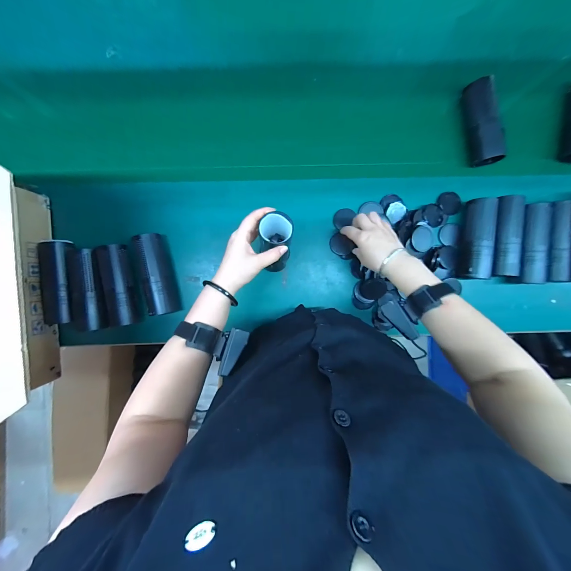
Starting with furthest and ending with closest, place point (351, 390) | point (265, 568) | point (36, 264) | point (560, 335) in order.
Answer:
point (560, 335) → point (36, 264) → point (351, 390) → point (265, 568)

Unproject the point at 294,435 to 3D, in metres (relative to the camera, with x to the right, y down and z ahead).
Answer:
(0.006, 0.098, 0.168)

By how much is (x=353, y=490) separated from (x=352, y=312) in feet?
1.433

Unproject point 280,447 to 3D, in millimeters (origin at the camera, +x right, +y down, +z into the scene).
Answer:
(-3, 103, 163)

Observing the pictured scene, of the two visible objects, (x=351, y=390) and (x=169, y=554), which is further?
(x=351, y=390)

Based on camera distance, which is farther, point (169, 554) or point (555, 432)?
point (555, 432)

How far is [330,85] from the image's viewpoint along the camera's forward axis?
1.986 feet

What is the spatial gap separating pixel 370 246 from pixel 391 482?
35.3 cm

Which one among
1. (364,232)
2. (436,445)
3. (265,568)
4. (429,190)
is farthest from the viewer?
(429,190)

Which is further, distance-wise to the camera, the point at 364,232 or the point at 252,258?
the point at 364,232

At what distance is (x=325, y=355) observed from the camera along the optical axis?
0.882 ft

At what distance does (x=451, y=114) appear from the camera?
1.835ft

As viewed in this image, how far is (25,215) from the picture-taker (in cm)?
48.4

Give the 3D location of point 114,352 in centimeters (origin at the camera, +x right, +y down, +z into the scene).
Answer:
(-59.2, 23.2, 88.7)

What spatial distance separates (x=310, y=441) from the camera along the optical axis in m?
0.166

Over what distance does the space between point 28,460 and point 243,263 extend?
1808mm

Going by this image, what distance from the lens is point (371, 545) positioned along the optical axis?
0.132m

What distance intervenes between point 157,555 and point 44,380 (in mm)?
560

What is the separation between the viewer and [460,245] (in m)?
0.549

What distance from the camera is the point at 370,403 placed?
184mm

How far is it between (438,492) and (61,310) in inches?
25.84

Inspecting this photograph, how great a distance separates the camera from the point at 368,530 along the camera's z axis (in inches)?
5.38

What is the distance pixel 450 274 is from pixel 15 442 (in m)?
2.021
